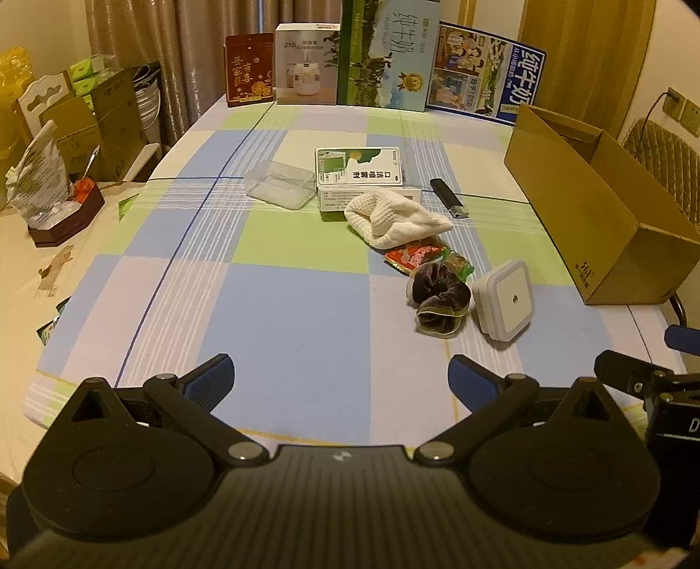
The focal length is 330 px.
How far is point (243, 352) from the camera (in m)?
0.27
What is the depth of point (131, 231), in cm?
36.9
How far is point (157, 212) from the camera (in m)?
0.40
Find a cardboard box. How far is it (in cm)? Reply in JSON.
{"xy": [613, 214], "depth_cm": 26.8}
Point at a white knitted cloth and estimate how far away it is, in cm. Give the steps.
Position in the image: (385, 218)
Edge pixels: (389, 190), (405, 243)
Size in pixels = √((405 - 389)² + (243 - 190)²) = 55 px
Physical size ≈ 5.9 cm
Distance = focal length · physical size / size in pixels = 330 · 5.9 / 55 = 35.4 cm
